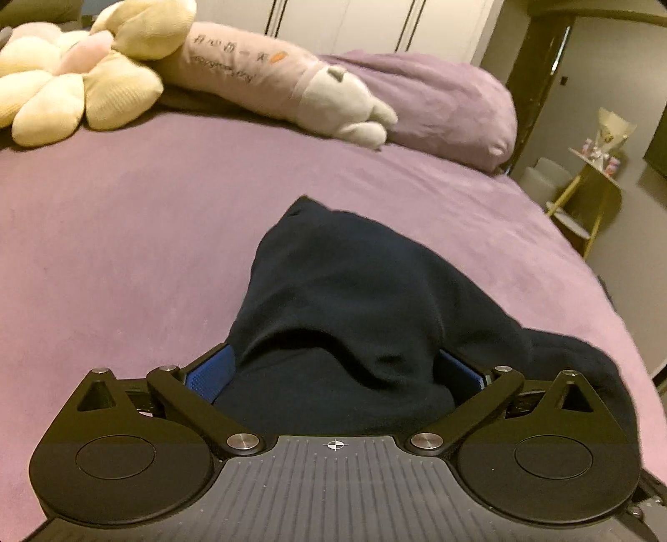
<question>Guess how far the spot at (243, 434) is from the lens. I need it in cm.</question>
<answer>around 6.3 cm</answer>
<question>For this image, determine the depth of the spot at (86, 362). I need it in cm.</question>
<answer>around 13.3 cm</answer>
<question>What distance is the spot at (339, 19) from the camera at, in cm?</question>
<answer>around 144.4 cm</answer>
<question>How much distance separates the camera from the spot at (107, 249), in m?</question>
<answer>around 0.202 m</answer>
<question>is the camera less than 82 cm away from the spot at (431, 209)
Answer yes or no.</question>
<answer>yes</answer>
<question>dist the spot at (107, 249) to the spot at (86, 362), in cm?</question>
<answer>around 10.7 cm</answer>
